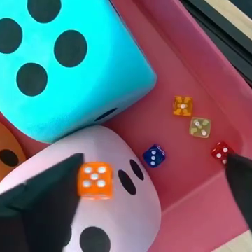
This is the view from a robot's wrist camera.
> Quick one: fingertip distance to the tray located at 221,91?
About 0.087 m straight-line.
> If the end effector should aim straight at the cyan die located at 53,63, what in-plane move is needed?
I'd say 0.051 m to the left and 0.045 m up.
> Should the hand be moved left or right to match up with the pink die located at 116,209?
Pretty sure it's left.
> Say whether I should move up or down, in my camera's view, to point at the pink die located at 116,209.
Go down.
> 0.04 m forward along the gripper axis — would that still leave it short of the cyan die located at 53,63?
no
